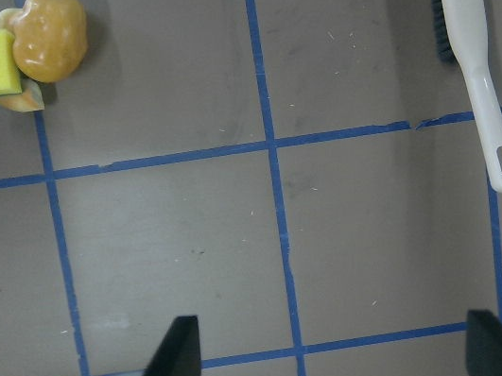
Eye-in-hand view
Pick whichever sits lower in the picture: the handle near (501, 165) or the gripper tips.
In the picture, the gripper tips appear lower than the handle near (501, 165).
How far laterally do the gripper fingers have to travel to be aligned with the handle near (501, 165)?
17.6 centimeters to the right to line up with the handle near (501, 165).
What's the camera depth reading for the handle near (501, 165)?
The depth is 40.9 centimeters.
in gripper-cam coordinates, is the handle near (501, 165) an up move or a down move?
Up, as the camera sees it.
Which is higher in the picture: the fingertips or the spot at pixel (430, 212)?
In the picture, the spot at pixel (430, 212) appears higher than the fingertips.
